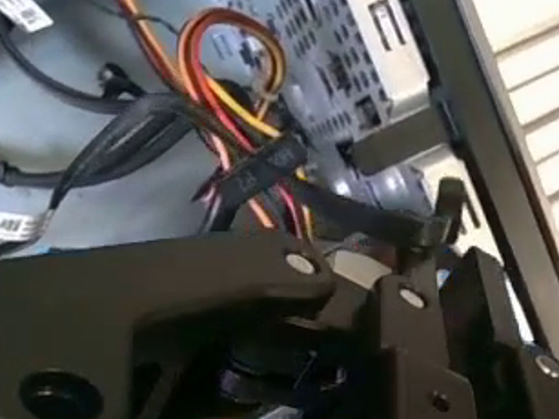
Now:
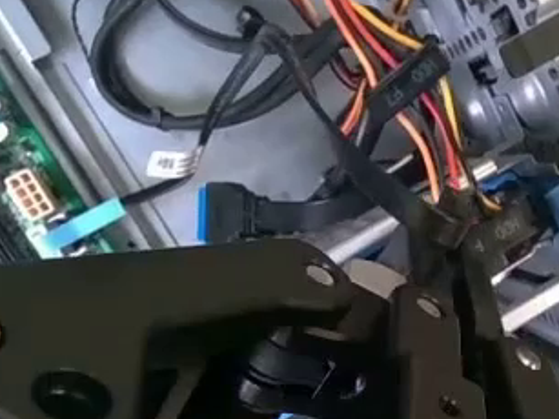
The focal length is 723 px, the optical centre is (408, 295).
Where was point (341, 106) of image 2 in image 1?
[204, 177]
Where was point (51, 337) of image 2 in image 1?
on the gripper
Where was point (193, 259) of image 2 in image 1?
on the gripper
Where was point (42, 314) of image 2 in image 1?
on the gripper
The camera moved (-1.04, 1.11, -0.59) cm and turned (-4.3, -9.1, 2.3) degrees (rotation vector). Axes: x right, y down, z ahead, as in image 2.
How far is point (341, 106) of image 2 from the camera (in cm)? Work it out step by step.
Match in image 1: (204, 177)
Lens distortion: small
With the camera's turn undone = (204, 177) rotated by (4.3, 9.1, -2.3) degrees = (316, 131)
Shift in x = 316 - 341 = -25 px
Pixels from centre = 316 - 408 = -92 px
Depth = (focal length * move right - pixels from centre * move ahead) / shift = (723 * (-1.04) - (-92) * (-0.59)) / (-25) = (-751.92 - 54.28) / (-25) = -806.2 / (-25) = 32.2 cm
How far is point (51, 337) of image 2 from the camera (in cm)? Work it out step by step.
Match in image 1: it moves with the camera, so can't triangulate
Depth ~ 7.5 cm
